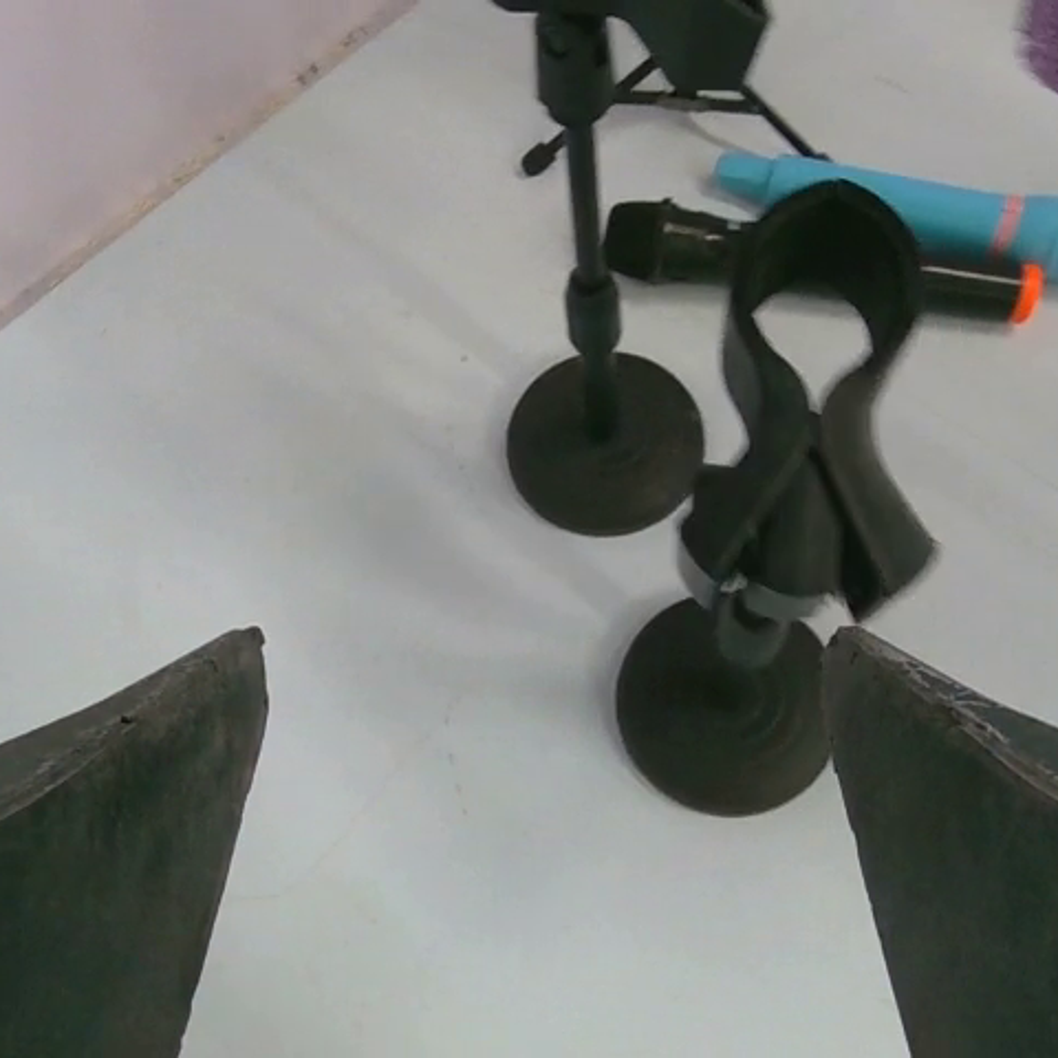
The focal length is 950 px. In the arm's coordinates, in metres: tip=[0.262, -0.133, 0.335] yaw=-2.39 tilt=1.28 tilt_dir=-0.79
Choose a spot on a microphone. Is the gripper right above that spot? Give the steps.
Microphone: pixel (671, 243)
Where the gripper would land: (622, 843)
Gap right in the image ≈ 0.039 m
Gap up in the image ≈ 0.319 m
Image right, in the arm's axes = (cos(yaw), sin(yaw)) = (cos(-2.39), sin(-2.39)) = (-0.731, -0.683)
Image up, in the arm's axes = (-sin(yaw), cos(yaw)) = (0.683, -0.731)
Move = gap right × image right + gap up × image up = 0.039 × (-0.731, -0.683) + 0.319 × (0.683, -0.731) = (0.189, -0.260) m
Target = tip + move = (0.262, -0.133) + (0.189, -0.260) = (0.451, -0.393) m
Distance to move = √(0.189² + (-0.260)²) = 0.321 m
Lined up (within 0.02 m)? 0.321 ≥ 0.02, so no
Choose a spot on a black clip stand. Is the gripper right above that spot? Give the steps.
Black clip stand: pixel (801, 527)
Where the gripper would land: (622, 843)
Gap right in the image ≈ 0.050 m
Gap up in the image ≈ 0.038 m
Image right, in the arm's axes = (cos(yaw), sin(yaw)) = (cos(-2.39), sin(-2.39)) = (-0.731, -0.683)
Image up, in the arm's axes = (-sin(yaw), cos(yaw)) = (0.683, -0.731)
Move = gap right × image right + gap up × image up = 0.050 × (-0.731, -0.683) + 0.038 × (0.683, -0.731) = (-0.011, -0.062) m
Target = tip + move = (0.262, -0.133) + (-0.011, -0.062) = (0.251, -0.195) m
Distance to move = √((-0.011)² + (-0.062)²) = 0.063 m
Lined up (within 0.02 m)? 0.063 ≥ 0.02, so no
